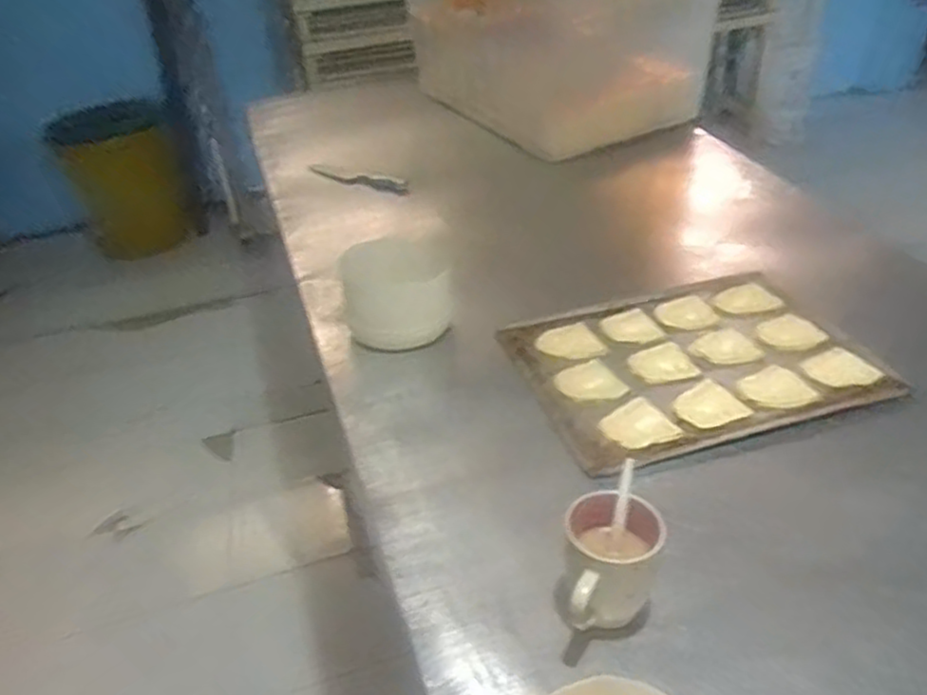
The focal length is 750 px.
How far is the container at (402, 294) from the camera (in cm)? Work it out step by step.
Endpoints: (342, 294), (452, 294)
Real size ≈ 16.2 cm
Size in pixels = 452 - 342 = 110 px
Distance = focal length · real size / size in pixels = 750 · 16.2 / 110 = 110.5 cm
